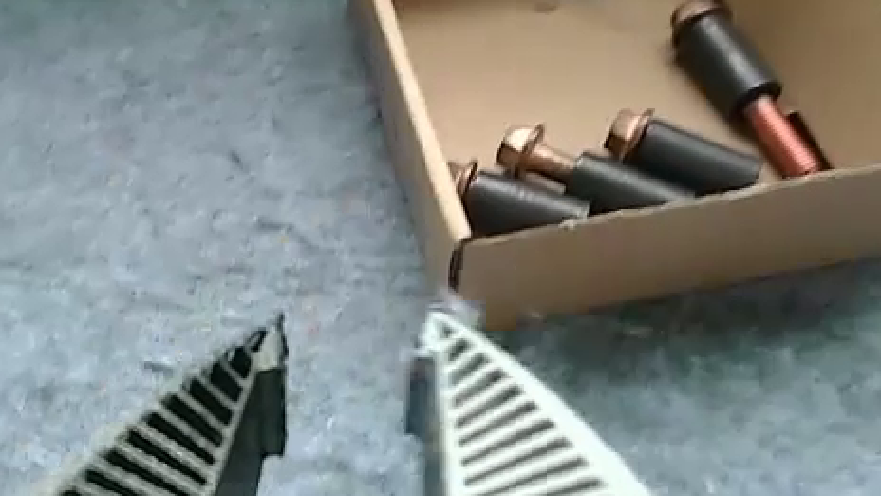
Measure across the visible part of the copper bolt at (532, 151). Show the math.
Physical size: about 2.1 cm
Edge pixels: (499, 148), (568, 155)
Apparent size = sqrt((568 - 499)^2 + (155 - 148)^2) = 69 px
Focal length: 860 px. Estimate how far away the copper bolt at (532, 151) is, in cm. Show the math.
Distance = focal length * physical size / apparent size = 860 * 2.1 / 69 = 26.2 cm
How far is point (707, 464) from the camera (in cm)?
21.8
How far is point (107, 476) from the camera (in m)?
0.094
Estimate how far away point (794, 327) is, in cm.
23.9
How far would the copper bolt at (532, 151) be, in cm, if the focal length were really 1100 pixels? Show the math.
Distance = focal length * physical size / apparent size = 1100 * 2.1 / 69 = 33.5 cm
